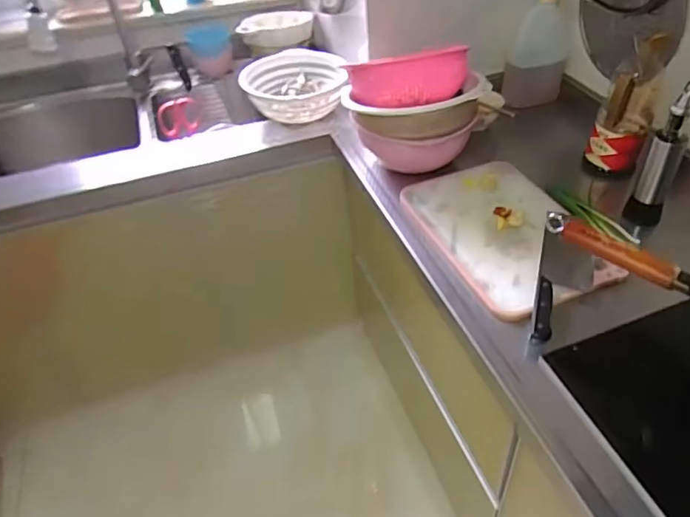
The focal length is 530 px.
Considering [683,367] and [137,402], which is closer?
[683,367]

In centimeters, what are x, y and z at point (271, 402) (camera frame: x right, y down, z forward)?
(-21.4, 42.8, 160.2)

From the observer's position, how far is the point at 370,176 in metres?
1.054

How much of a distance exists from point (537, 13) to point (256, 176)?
80.8 cm

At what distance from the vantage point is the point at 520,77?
3.938 ft

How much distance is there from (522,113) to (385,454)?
0.958 meters

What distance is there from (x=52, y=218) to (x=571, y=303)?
5.189 feet

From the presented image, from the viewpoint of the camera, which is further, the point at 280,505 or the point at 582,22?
the point at 280,505

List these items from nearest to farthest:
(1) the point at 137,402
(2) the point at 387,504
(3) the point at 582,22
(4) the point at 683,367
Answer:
(4) the point at 683,367, (3) the point at 582,22, (2) the point at 387,504, (1) the point at 137,402

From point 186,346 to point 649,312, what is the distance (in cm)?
130.6

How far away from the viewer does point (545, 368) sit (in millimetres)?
703

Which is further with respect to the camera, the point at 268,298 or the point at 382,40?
the point at 268,298

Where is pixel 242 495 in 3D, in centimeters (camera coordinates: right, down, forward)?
(-28.2, 66.0, 151.0)

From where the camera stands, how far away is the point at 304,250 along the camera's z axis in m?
1.591

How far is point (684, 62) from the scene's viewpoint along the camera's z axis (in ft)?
3.058

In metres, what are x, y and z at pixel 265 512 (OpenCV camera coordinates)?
(-0.215, 0.692, 1.477)

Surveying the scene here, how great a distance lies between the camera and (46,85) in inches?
59.94

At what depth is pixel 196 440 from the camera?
157.8cm

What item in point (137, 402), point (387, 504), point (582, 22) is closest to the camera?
point (582, 22)

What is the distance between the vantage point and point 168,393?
160.9cm

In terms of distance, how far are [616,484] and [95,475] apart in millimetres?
1391

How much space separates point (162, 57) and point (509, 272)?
111.7cm

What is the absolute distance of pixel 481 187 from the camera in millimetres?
986
